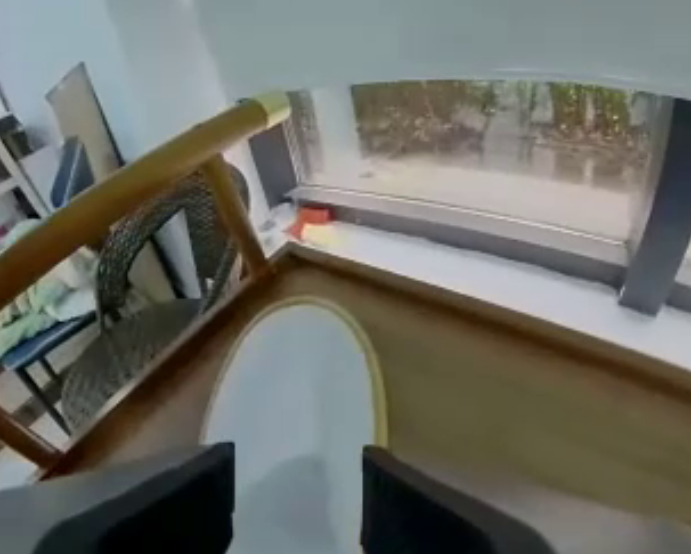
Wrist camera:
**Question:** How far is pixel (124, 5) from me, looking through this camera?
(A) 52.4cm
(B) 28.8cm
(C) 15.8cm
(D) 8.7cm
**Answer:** A

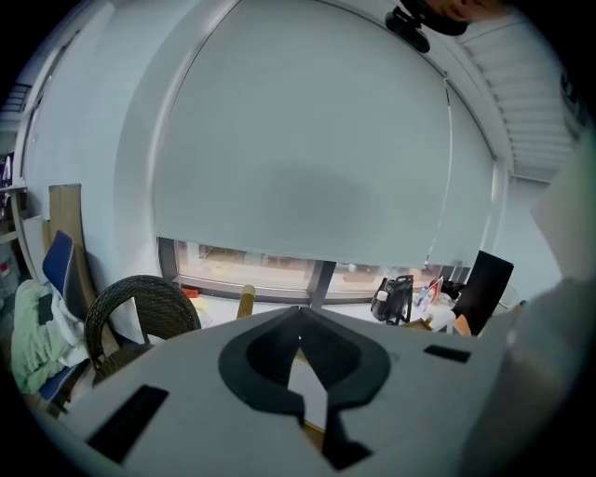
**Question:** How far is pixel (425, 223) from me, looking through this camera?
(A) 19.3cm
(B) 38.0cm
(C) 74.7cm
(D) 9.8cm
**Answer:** C

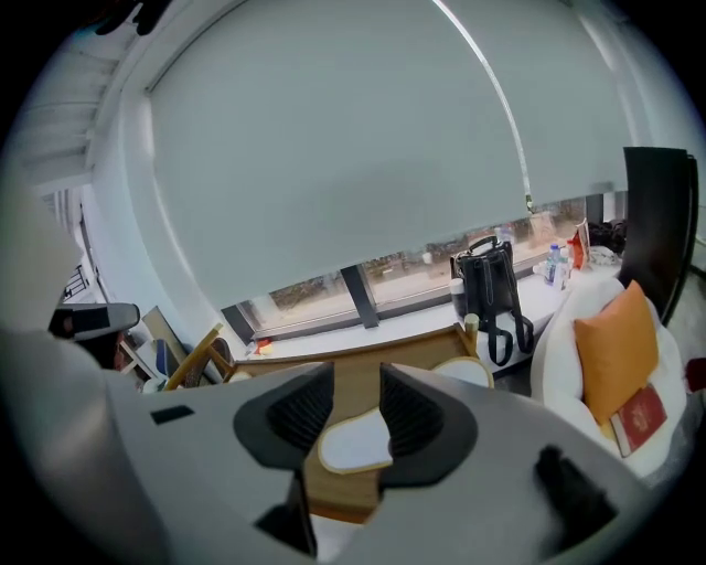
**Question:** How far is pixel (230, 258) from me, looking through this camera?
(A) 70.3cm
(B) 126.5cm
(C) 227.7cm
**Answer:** A

